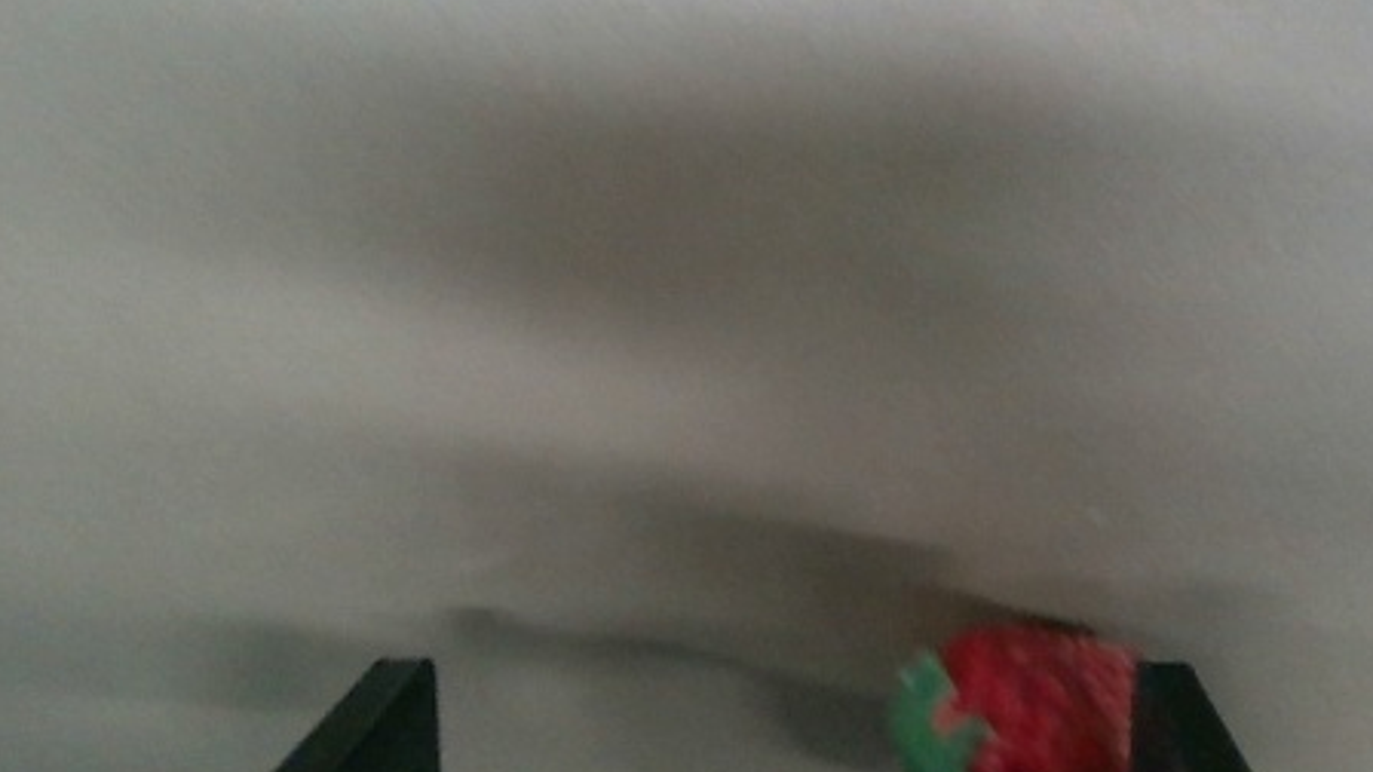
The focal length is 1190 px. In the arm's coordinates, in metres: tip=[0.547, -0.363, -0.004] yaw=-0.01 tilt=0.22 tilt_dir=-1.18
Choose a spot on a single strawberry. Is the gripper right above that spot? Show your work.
Single strawberry: at (1015, 742)
Spot straight below the gripper: (786, 681)
Gap right in the image ≈ 0.028 m
Gap up in the image ≈ 0.003 m
Image right, in the arm's axes = (cos(yaw), sin(yaw)) = (cos(-0.01), sin(-0.01)) = (1.000, -0.010)
Image up, in the arm's axes = (-sin(yaw), cos(yaw)) = (0.010, 1.000)
Move = gap right * image right + gap up * image up = 0.028 * (1.000, -0.010) + 0.003 * (0.010, 1.000) = (0.028, 0.003) m
New position = tip + move = (0.547, -0.363) + (0.028, 0.003) = (0.575, -0.360) m
Length of the move = sqrt(0.028^2 + 0.003^2) = 0.028 m
Lined up (within 0.02 m)? 0.028 >= 0.02, so no
